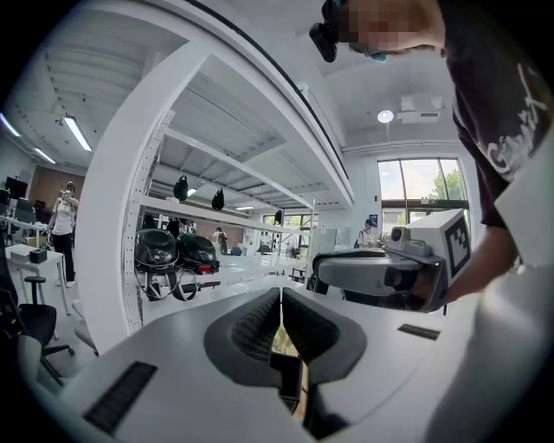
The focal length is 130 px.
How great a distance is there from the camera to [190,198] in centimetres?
452.4

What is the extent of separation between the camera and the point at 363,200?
3909 millimetres

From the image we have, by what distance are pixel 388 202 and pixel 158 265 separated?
5318 mm

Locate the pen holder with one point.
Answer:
(290, 374)

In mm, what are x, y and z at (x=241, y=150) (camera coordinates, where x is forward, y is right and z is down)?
(2242, -697, -1356)

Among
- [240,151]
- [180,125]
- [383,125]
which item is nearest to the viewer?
[180,125]

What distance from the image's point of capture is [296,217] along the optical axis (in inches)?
213.96

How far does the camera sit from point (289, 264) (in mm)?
1562

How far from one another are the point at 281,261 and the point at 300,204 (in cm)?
85.2

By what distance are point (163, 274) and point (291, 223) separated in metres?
5.099

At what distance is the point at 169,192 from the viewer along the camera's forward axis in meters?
4.096

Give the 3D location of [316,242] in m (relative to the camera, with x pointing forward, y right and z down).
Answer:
(4.386, 1.326, 0.700)

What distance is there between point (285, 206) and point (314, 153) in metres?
0.928

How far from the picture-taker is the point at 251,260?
1454 mm

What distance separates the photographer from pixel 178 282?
23.41 inches

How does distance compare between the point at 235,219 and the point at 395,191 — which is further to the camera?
the point at 395,191

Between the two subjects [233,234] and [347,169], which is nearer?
[347,169]

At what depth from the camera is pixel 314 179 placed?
309.1cm
